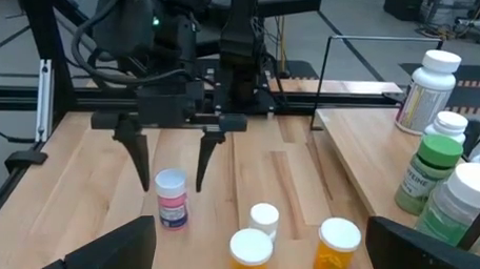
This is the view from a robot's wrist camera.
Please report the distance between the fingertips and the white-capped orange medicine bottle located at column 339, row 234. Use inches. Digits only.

11.7

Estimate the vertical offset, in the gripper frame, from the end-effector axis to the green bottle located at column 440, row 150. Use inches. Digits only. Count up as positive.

-2.4

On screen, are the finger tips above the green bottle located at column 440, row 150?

No

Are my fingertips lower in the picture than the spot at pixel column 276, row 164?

Yes

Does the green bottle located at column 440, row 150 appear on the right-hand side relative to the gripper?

Yes

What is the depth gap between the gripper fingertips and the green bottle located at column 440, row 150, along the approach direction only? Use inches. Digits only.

11.0

